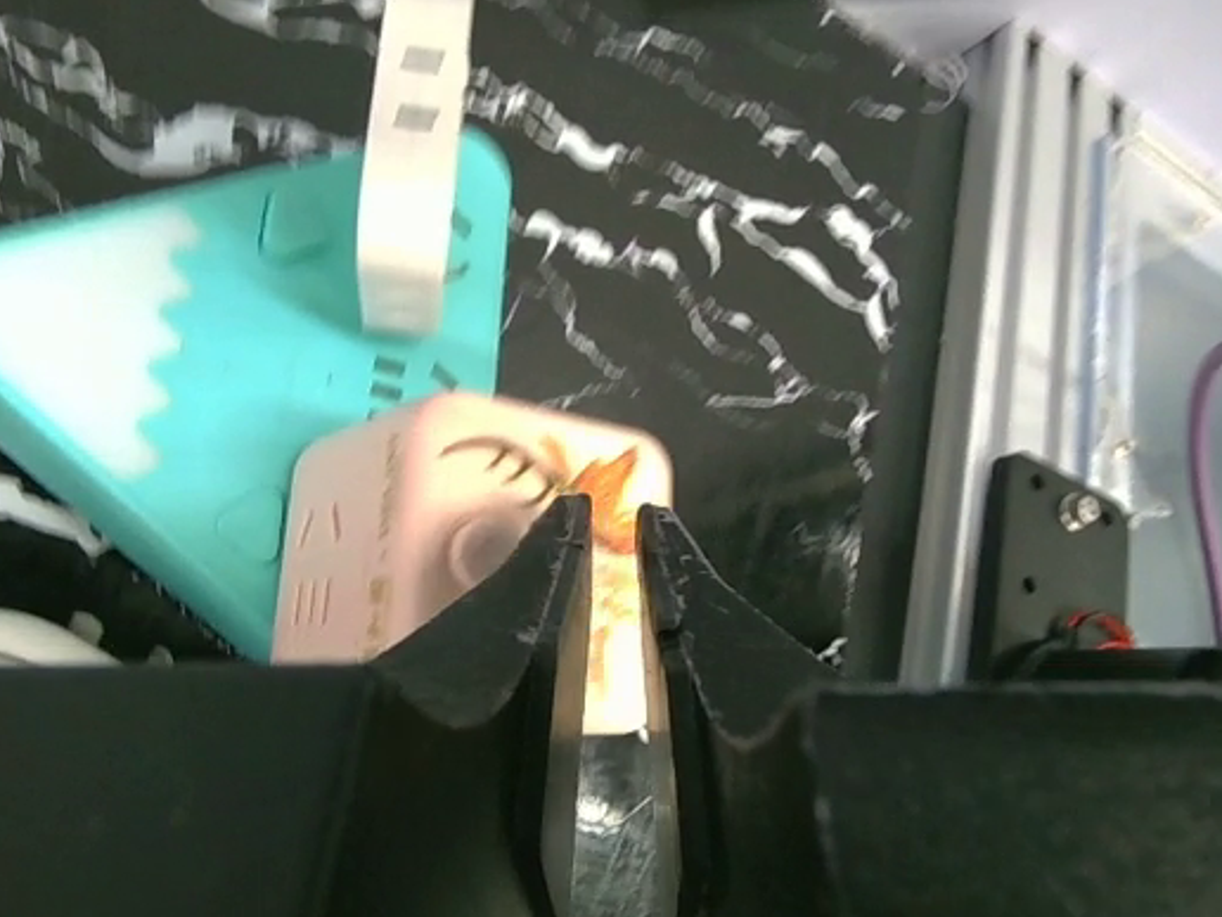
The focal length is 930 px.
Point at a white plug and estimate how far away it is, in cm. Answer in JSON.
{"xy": [410, 171], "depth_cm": 16.5}
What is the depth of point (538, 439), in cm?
16.4
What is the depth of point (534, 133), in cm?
29.0
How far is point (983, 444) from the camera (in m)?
0.351
